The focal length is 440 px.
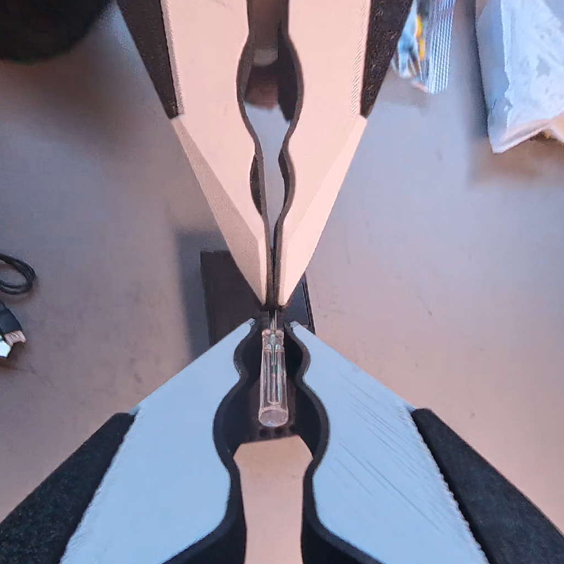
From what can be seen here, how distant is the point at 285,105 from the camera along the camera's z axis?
0.177 meters

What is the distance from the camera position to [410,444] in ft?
0.271

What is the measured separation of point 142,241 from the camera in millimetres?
271

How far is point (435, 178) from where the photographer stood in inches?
12.67

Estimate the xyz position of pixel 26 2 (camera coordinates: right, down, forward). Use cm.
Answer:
(-14.8, -15.5, 29.6)

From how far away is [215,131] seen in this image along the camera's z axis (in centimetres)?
14.9

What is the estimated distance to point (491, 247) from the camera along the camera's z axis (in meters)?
0.309

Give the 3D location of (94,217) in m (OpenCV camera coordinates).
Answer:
(-0.109, -0.033, 0.272)

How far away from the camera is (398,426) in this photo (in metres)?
0.088

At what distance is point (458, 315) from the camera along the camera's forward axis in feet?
0.938

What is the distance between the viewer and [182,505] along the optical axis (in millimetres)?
68
